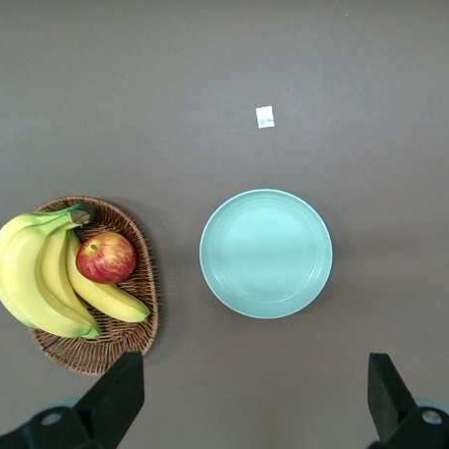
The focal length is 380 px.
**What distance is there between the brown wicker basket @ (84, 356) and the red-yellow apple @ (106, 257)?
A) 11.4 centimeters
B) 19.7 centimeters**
B) 19.7 centimeters

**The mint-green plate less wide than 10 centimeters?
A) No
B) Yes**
A) No

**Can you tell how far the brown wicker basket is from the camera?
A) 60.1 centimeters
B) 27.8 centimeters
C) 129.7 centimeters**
A) 60.1 centimeters

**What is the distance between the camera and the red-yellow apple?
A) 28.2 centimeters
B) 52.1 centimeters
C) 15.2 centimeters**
B) 52.1 centimeters

